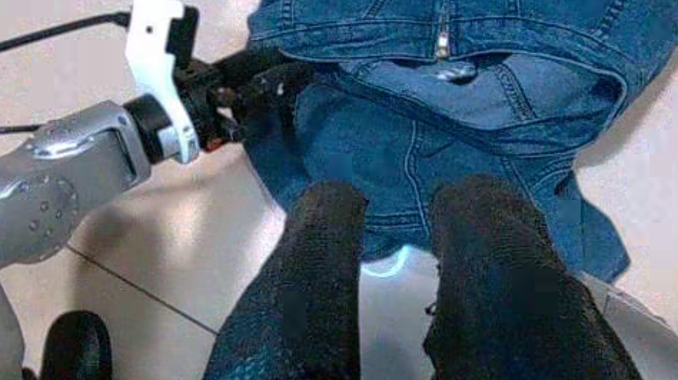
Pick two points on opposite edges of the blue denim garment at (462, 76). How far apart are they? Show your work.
True size ≈ 31.0 cm
Edge pixels: (250, 23), (617, 115)
Size in the image = sqrt((617 - 250)^2 + (115 - 23)^2) = 378 px
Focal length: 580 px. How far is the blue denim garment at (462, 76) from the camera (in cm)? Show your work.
Distance from the camera = focal length * true size / size in the image = 580 * 31.0 / 378 = 47.6 cm
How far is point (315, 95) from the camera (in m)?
0.501
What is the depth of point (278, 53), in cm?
48.2
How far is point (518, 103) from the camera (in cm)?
42.4
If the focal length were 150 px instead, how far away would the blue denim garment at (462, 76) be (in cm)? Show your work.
Distance from the camera = focal length * true size / size in the image = 150 * 31.0 / 378 = 12.3 cm
